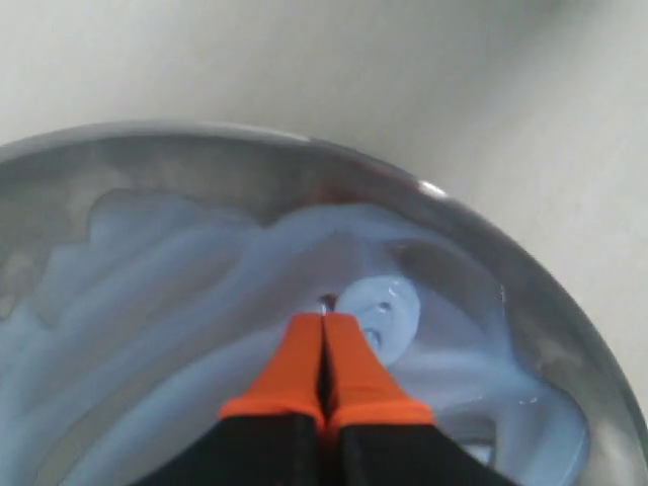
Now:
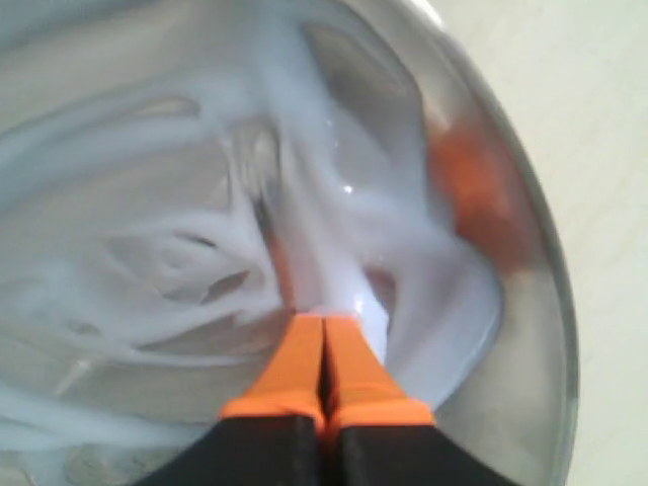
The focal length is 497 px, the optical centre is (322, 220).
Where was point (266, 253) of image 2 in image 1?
hidden
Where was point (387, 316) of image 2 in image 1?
[490, 448]
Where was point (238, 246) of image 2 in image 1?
hidden
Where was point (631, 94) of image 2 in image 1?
[646, 259]
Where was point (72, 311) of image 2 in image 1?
hidden
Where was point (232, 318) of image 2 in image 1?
hidden
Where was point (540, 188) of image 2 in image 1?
[590, 334]
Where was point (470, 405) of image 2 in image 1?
out of view
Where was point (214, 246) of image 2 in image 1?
hidden
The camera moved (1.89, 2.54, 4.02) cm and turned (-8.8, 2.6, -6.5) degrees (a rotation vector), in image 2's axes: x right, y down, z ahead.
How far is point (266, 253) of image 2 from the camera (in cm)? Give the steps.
In image 1: hidden, so can't triangulate
Estimated depth ≈ 11.3 cm
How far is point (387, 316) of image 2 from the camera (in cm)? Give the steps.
In image 1: (490, 448)
Lens distortion: small
With the camera's turn undone = (490, 448) rotated by (8.8, -2.6, 6.5) degrees = (436, 374)
Parallax in y = 374 − 316 = 58 px
Pixels from centre = 374 − 220 = 154 px
Depth = (focal length × move down − pixels from centre × move ahead) ÷ parallax = (497 × 2.54 − 154 × 4.02) ÷ 58 = (1262.38 − 619.08) ÷ 58 = 643.3 ÷ 58 = 11.1 cm
